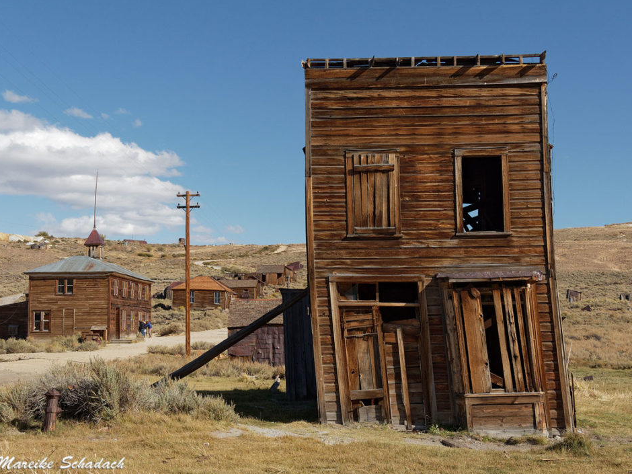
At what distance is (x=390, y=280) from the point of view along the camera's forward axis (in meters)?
11.9

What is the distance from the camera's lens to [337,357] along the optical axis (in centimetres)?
1166

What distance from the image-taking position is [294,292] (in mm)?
15453

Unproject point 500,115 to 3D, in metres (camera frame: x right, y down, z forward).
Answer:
(3.71, -2.43, 12.05)

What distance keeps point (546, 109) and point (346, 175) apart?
420 cm

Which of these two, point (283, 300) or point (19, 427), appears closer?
point (19, 427)

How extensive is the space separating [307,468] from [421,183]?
615 centimetres

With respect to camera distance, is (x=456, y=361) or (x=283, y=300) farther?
(x=283, y=300)

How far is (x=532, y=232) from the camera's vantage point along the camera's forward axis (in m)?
11.8

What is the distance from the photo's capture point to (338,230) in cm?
1206

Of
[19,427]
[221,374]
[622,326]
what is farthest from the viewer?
[622,326]

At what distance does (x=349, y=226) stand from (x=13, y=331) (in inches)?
1317

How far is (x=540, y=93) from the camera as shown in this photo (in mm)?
11983

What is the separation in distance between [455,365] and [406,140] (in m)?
4.49

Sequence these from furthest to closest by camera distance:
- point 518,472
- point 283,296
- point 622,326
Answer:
point 622,326
point 283,296
point 518,472

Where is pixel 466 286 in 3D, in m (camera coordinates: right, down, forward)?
(2.85, 0.92, 11.32)

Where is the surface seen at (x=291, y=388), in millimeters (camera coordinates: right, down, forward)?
(-621, 3863, 15363)

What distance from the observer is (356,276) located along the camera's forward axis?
11893 millimetres

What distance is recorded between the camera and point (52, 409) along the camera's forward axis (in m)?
10.2

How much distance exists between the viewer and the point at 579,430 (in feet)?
36.5

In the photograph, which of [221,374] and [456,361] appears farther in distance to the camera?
[221,374]

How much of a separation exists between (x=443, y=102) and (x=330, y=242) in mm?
3633

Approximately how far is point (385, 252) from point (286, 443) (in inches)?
166
